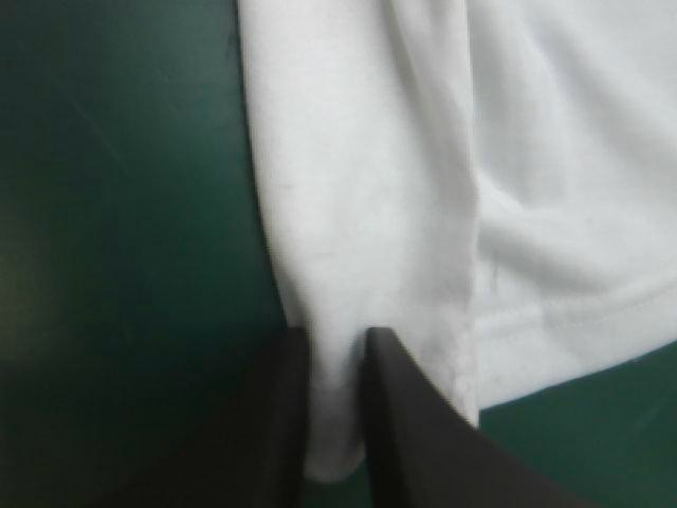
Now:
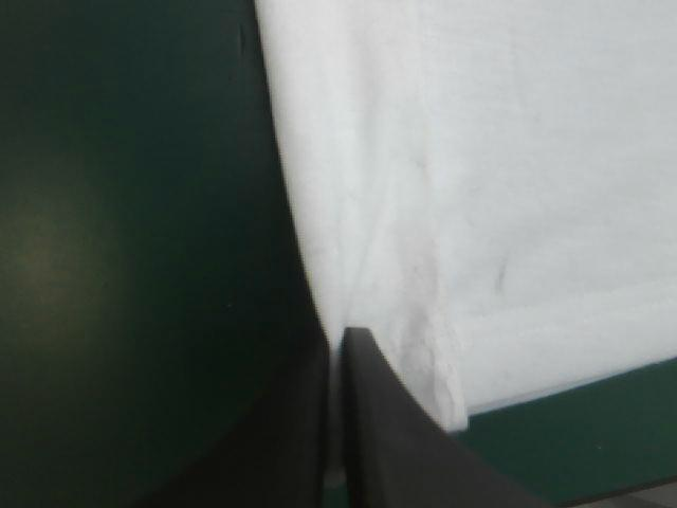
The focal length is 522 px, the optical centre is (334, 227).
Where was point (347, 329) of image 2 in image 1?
on the gripper
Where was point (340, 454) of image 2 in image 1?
on the gripper
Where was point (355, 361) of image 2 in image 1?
on the gripper
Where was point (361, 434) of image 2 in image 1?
on the gripper
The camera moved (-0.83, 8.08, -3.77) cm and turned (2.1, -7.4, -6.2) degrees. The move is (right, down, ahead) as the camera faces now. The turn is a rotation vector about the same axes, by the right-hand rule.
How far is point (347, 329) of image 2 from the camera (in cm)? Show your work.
Match in image 1: it moves with the camera, so can't triangulate
Estimated depth ≈ 11.5 cm
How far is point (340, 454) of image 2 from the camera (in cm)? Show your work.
Match in image 1: it moves with the camera, so can't triangulate
Estimated depth ≈ 10.7 cm
